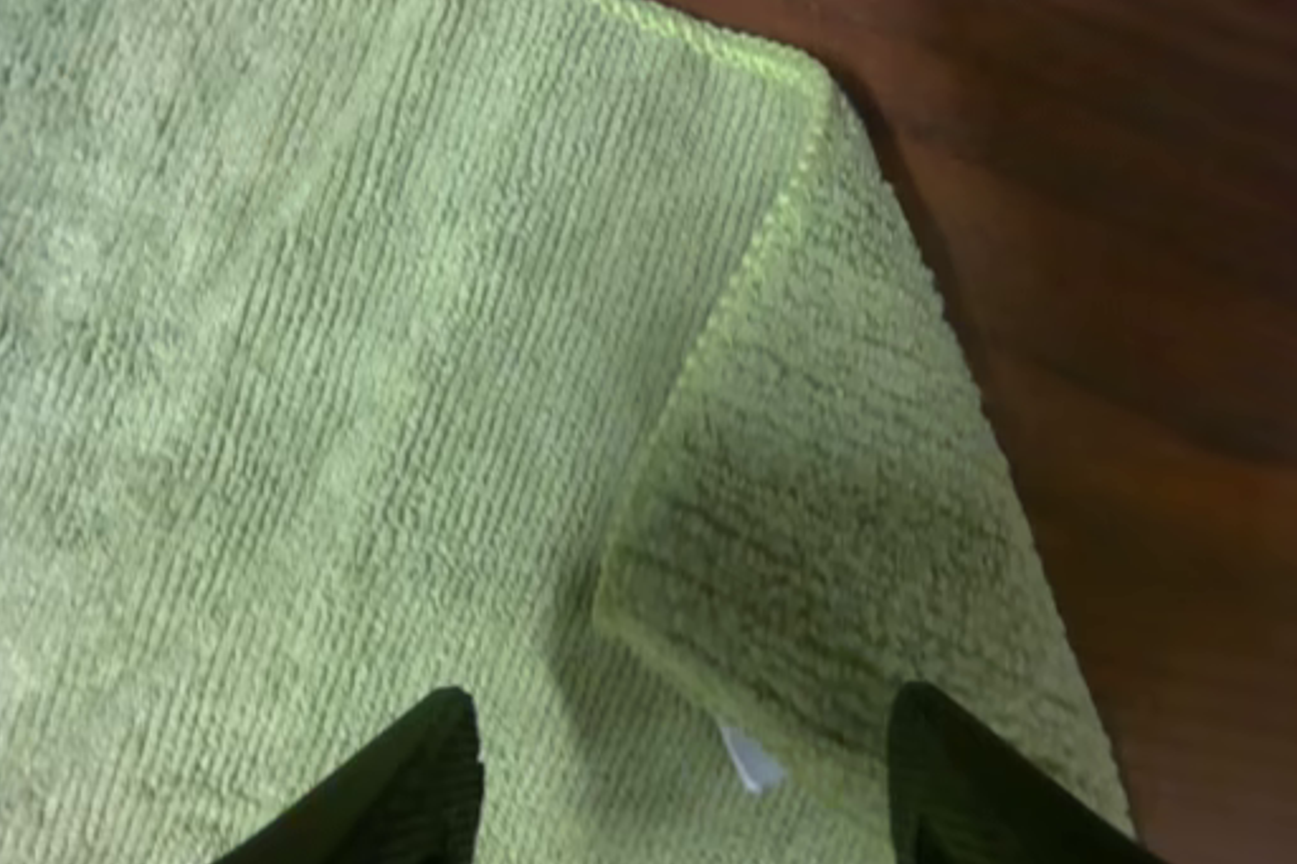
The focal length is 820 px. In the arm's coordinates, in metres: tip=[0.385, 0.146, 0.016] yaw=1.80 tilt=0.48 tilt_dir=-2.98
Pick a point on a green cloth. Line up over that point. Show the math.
Green cloth: at (414, 350)
Where the gripper would land: (667, 695)
Error right in the picture ≈ -0.039 m
Error up in the picture ≈ 0.050 m
Picture right, in the arm's axes = (cos(yaw), sin(yaw)) = (cos(1.80), sin(1.80)) = (-0.227, 0.974)
Picture up, in the arm's axes = (-sin(yaw), cos(yaw)) = (-0.974, -0.227)
Move = error right · picture right + error up · picture up = -0.039 · (-0.227, 0.974) + 0.050 · (-0.974, -0.227) = (-0.040, -0.049) m
Goal = tip + move = (0.385, 0.146) + (-0.040, -0.049) = (0.345, 0.097) m
Length of the move = √((-0.040)² + (-0.049)²) = 0.063 m
Lined up already (within 0.02 m)? 0.063 ≥ 0.02, so no
